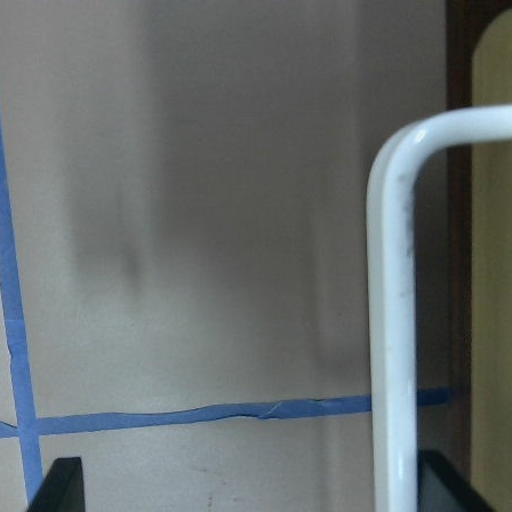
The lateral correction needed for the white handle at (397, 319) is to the right.
